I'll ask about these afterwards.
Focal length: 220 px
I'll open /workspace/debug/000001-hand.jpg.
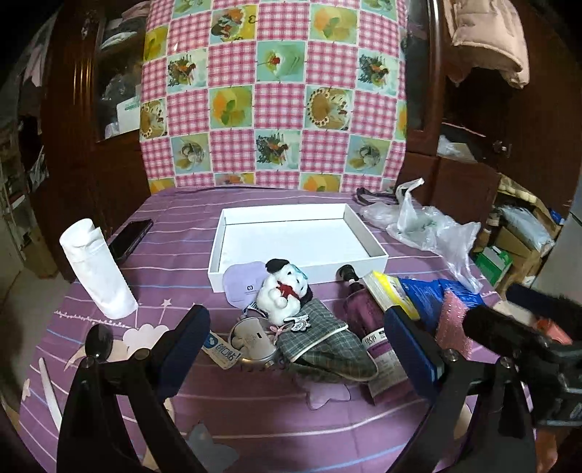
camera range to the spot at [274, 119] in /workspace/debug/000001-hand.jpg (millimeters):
495
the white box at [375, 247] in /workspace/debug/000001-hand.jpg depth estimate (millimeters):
361
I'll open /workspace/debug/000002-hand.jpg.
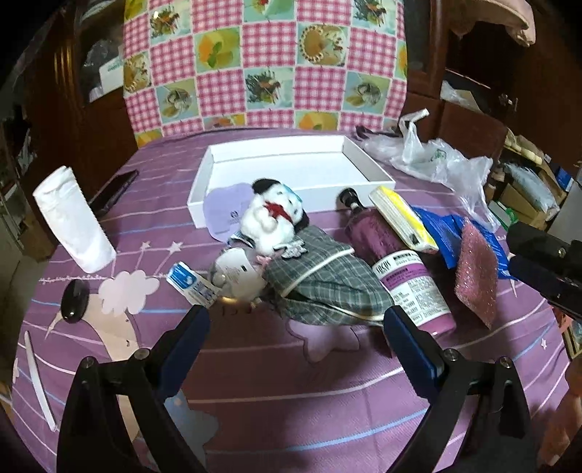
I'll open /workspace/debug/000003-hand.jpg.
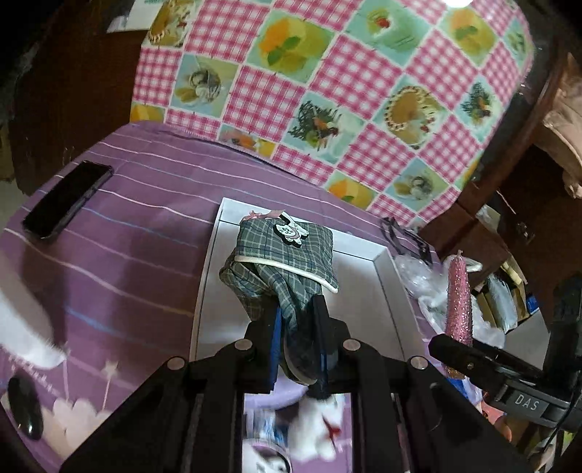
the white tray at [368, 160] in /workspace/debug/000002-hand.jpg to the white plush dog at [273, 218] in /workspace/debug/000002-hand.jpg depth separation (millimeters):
140
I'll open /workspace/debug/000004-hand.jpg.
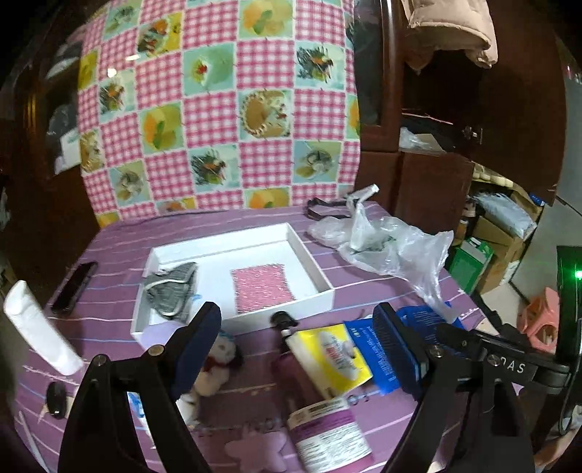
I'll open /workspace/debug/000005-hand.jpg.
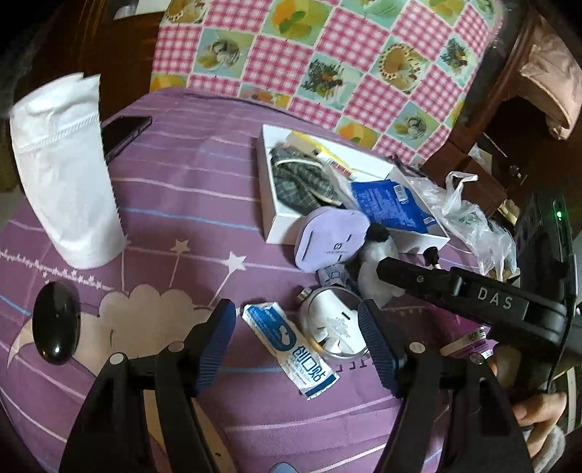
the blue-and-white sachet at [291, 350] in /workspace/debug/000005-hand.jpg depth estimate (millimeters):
140
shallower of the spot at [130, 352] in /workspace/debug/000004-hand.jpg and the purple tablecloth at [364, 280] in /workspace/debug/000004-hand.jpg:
spot at [130, 352] in /workspace/debug/000004-hand.jpg
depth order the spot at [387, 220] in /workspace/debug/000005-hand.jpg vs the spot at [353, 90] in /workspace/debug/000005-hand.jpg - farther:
spot at [353, 90] in /workspace/debug/000005-hand.jpg
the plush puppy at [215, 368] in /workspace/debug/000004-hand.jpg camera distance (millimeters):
184
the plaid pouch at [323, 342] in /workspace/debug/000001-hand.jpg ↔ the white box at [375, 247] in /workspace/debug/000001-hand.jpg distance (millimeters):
216
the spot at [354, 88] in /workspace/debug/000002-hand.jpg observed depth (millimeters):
450
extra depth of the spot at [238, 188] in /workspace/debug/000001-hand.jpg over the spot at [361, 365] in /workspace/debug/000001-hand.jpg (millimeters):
427
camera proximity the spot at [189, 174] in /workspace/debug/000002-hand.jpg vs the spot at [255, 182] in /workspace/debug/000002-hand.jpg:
spot at [255, 182] in /workspace/debug/000002-hand.jpg
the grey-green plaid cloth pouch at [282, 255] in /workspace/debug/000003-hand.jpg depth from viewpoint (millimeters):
122
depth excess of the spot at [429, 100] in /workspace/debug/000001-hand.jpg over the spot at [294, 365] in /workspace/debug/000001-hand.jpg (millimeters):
275
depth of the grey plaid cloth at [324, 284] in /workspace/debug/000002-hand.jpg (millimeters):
151
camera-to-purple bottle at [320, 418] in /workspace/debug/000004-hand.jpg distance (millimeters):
132
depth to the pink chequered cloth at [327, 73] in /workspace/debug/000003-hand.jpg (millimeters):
288
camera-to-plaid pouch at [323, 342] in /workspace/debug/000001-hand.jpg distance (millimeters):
193
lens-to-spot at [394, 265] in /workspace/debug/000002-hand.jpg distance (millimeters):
157
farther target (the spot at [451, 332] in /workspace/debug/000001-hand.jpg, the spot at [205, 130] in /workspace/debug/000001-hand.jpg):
spot at [205, 130] in /workspace/debug/000001-hand.jpg
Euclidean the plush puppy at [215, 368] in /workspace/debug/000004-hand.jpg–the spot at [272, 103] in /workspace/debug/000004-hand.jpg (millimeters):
482
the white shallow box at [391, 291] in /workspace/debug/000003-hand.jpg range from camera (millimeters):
310
